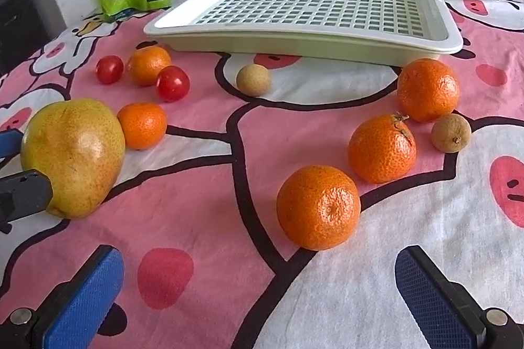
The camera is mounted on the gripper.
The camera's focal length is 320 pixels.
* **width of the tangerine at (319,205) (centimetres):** 3.8
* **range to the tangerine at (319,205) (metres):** 0.134
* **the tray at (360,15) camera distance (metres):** 0.328
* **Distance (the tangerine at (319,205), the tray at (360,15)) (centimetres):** 27.9
